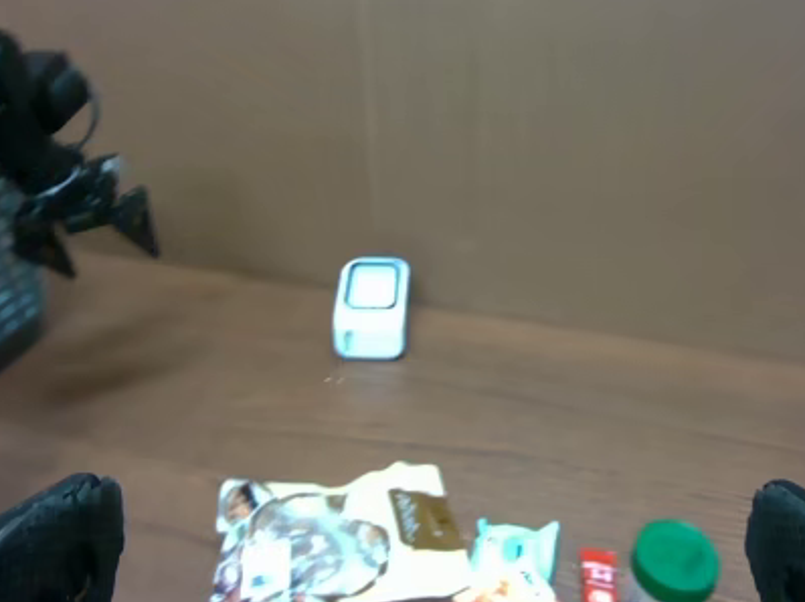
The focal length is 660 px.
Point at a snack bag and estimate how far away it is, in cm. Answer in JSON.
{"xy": [332, 548], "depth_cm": 59.4}
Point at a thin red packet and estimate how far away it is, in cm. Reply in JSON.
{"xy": [593, 566], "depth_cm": 59.1}
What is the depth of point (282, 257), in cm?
102.9
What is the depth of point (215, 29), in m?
0.87
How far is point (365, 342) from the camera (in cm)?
85.1
